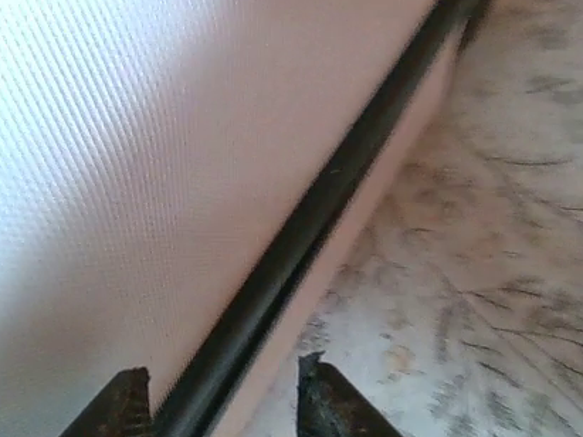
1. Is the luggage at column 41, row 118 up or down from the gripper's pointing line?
Up.
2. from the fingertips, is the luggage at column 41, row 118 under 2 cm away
No.
